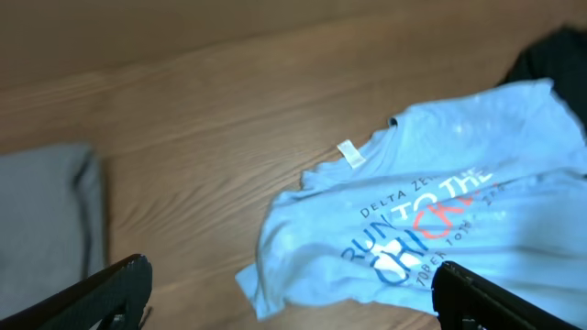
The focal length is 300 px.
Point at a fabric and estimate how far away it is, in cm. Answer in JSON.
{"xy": [463, 193], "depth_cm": 50.5}
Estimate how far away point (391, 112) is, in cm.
54.2
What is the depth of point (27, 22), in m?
0.385
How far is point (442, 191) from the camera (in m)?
0.502
